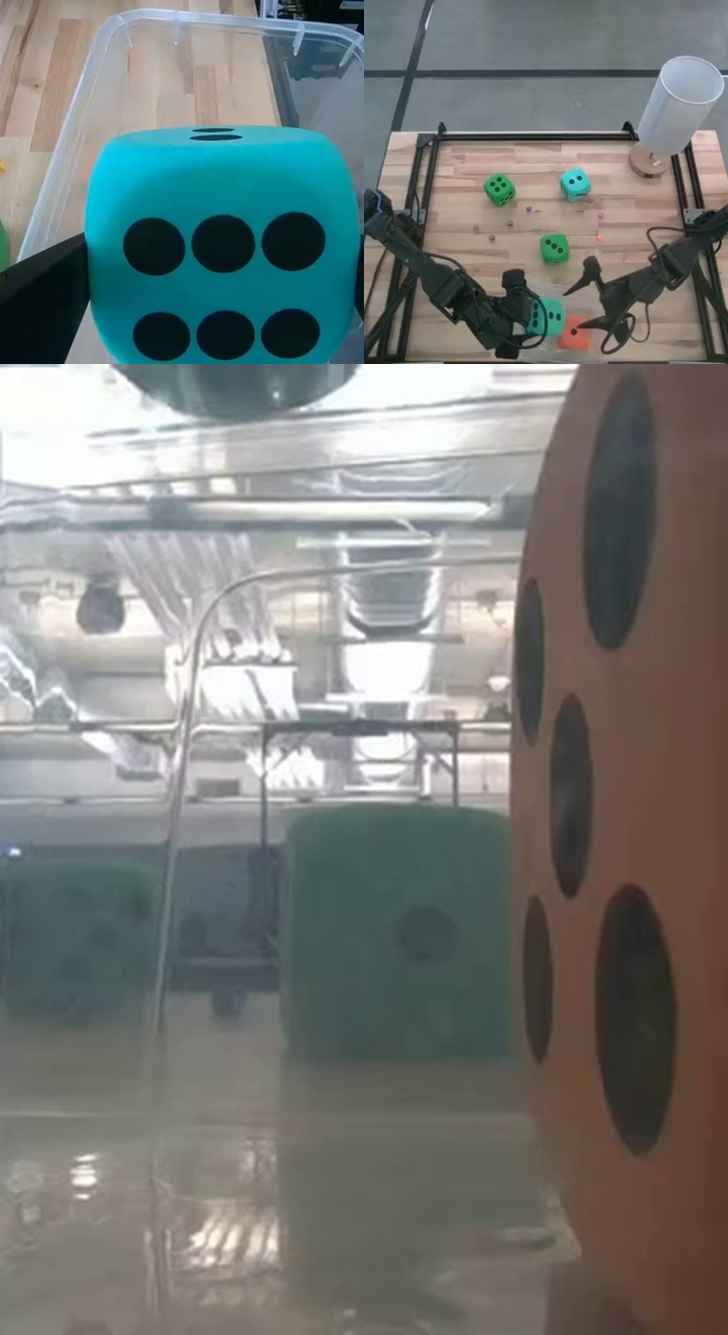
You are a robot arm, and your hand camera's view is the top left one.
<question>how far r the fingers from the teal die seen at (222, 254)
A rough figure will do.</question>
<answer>The fingertips are 2 cm from the teal die seen at (222, 254).</answer>
